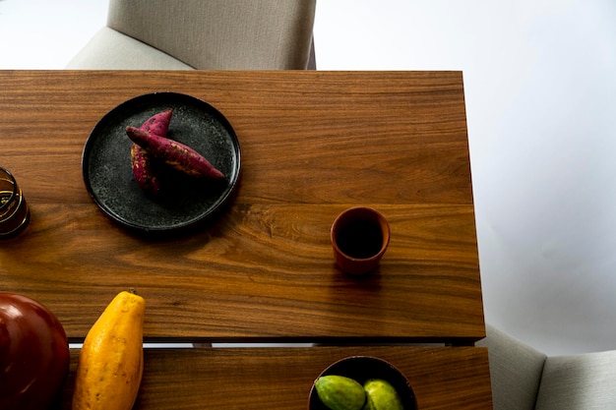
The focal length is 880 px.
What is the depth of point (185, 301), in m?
1.246
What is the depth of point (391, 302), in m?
1.245
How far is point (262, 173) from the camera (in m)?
1.328
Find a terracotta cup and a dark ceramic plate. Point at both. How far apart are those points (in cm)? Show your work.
Terracotta cup: pixel (359, 239), depth ~ 123.5 cm
Dark ceramic plate: pixel (174, 185), depth ~ 130.6 cm
Gap in the image plane ~ 28.0 cm
Depth gap = 130.6 - 123.5 = 7.1 cm
Total distance = sqrt(gap in the image plane**2 + depth gap**2) = sqrt(28.0**2 + 7.1**2) = 28.9 cm
